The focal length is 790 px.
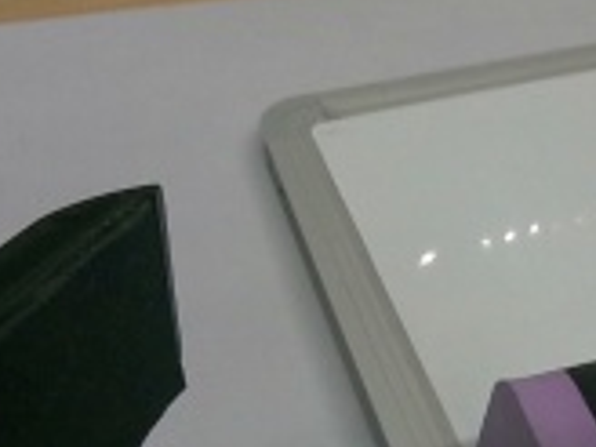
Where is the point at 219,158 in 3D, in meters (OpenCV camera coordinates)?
(-0.027, -0.024, 0.299)

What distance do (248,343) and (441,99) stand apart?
12.8 cm

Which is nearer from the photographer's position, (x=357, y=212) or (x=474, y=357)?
(x=474, y=357)

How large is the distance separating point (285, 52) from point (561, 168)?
137mm

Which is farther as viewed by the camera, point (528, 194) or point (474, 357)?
point (528, 194)

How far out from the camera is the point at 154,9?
385mm

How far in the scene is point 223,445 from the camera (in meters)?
0.213

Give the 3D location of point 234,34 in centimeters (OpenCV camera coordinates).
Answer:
(-2.7, -8.4, 36.4)

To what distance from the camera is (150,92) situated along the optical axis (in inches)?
13.14

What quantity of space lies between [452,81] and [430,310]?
0.120m

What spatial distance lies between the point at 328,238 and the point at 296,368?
45 mm

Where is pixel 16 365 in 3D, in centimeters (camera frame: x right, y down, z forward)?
(-2.2, 1.1, 7.0)

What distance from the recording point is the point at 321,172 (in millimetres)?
277

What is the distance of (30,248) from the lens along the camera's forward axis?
0.265ft

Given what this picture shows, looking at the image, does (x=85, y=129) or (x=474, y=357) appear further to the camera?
(x=85, y=129)

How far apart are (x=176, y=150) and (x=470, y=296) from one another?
129mm

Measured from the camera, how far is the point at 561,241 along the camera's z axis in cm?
24.4

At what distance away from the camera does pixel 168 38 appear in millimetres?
365

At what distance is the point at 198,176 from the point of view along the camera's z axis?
292mm

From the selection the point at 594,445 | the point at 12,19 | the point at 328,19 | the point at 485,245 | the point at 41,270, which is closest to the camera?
the point at 41,270

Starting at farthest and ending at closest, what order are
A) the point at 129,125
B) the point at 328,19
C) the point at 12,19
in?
1. the point at 12,19
2. the point at 328,19
3. the point at 129,125

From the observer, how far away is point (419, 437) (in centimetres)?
19.8

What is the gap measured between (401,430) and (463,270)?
0.059 metres
